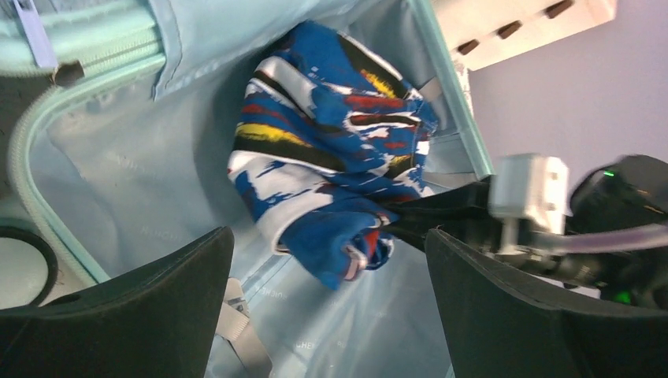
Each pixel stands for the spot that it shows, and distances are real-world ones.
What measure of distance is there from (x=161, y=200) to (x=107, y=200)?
0.127ft

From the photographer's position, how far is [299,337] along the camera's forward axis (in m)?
0.343

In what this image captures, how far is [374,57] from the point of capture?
1.138 ft

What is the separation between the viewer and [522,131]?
737 mm

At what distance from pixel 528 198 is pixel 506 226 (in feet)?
0.099

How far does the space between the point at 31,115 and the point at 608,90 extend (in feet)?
2.691

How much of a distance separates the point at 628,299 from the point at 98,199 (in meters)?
0.410

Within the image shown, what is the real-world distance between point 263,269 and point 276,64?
19.6cm

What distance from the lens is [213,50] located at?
8.65 inches

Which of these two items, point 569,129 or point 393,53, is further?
point 569,129

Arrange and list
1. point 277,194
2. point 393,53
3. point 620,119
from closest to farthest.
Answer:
1. point 277,194
2. point 393,53
3. point 620,119

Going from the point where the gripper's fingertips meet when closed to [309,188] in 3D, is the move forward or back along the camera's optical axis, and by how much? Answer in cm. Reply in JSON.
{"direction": "forward", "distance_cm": 13.3}

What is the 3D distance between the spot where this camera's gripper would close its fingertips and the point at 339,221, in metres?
0.107

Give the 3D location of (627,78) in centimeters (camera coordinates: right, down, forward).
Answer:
(53.1, -20.8, 60.9)

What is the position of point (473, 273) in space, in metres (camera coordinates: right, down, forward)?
(0.041, 0.024, 0.100)

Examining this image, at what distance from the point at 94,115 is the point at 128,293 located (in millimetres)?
157

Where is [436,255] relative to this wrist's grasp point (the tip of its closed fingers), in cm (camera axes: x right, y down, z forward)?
(4.2, 0.6, -1.5)

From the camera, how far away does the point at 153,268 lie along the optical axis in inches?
3.78

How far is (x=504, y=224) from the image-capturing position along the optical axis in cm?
25.2

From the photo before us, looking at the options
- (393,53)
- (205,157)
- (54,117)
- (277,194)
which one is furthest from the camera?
(393,53)

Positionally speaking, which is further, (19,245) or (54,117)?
(19,245)

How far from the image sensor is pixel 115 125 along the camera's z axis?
24.2 cm

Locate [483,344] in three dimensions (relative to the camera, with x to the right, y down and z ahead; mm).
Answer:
(41, 42, 93)

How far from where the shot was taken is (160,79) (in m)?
0.206

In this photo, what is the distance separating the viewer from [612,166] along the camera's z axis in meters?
0.244

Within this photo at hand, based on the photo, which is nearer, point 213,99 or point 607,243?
point 607,243

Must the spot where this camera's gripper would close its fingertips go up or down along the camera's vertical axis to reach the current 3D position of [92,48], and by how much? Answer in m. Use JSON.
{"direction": "up", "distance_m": 0.086}
